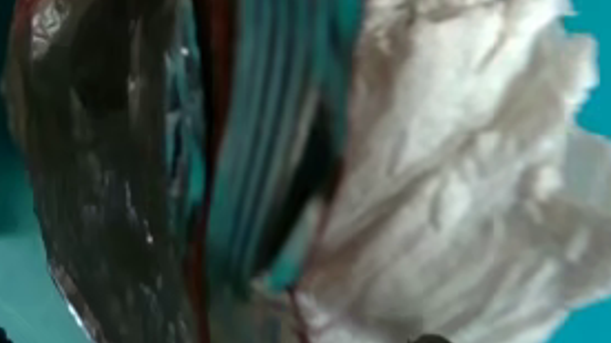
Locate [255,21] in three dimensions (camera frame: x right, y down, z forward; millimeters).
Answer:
(-5, -14, 68)

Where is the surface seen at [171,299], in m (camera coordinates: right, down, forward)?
(-0.014, 0.014, 0.076)

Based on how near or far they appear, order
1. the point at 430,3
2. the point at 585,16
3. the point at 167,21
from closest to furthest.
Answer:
the point at 167,21 → the point at 430,3 → the point at 585,16

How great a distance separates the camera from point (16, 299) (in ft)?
0.387

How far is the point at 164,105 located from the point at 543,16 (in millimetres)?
53

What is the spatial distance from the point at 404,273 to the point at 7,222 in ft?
0.207

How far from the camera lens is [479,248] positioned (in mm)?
97

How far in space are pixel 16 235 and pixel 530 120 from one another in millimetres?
80

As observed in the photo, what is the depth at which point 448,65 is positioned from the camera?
9.1 centimetres

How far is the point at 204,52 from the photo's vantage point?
68mm

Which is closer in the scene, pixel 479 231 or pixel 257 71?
pixel 257 71

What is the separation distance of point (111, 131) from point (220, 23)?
16mm

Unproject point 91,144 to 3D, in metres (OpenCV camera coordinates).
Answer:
(-0.022, -0.003, 0.072)

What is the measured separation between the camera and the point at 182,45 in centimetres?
6.7

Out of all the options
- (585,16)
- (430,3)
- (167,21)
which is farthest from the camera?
(585,16)

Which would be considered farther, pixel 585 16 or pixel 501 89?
pixel 585 16

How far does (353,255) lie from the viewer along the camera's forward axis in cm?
9.6

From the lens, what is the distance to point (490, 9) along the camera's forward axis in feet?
0.299

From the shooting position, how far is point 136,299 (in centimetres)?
7.8

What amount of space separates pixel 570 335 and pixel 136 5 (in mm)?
126

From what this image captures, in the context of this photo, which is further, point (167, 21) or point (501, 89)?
point (501, 89)

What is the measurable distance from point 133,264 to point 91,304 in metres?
0.010

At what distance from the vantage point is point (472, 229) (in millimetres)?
96
